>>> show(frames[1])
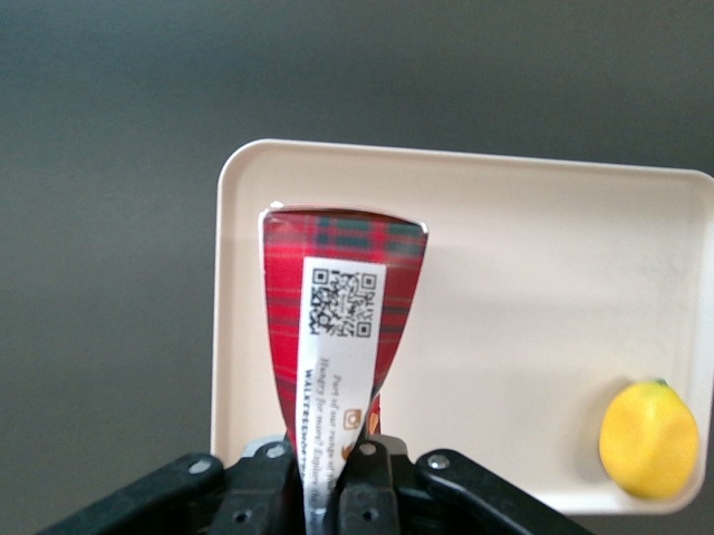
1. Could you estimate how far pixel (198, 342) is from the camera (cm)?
30.4 cm
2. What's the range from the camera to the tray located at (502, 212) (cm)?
32.3 cm
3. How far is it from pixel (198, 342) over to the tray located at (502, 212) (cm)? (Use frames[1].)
24.1 cm
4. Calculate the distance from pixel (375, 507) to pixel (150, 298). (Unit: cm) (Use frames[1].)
26.4 cm
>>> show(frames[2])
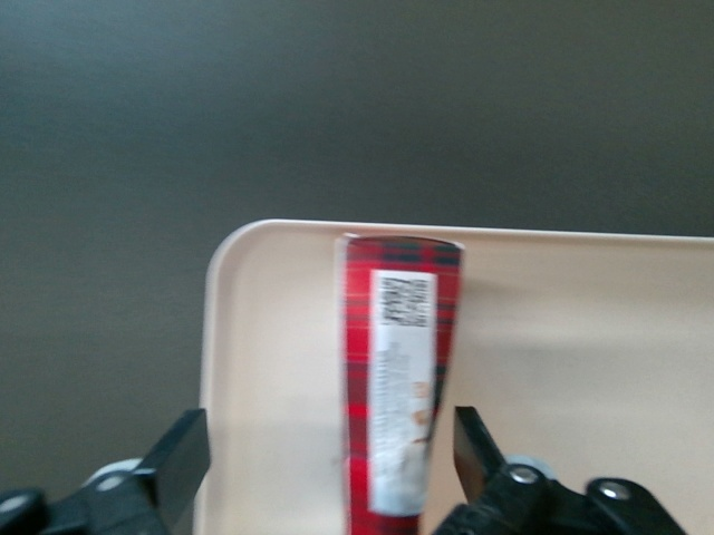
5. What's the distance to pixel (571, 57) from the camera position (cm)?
25.9 cm
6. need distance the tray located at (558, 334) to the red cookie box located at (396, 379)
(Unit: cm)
14.6 cm
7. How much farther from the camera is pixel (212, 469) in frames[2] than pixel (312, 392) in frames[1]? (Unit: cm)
12.4 cm
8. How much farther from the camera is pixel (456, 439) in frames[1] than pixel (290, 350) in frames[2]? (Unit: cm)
9.4 cm
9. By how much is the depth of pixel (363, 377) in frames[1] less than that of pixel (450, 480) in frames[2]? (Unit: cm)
13.2 cm
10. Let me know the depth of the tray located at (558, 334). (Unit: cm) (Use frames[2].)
24.0 cm
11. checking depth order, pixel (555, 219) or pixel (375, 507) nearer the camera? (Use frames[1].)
pixel (375, 507)
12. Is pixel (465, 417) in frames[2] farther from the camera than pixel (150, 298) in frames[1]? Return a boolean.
false
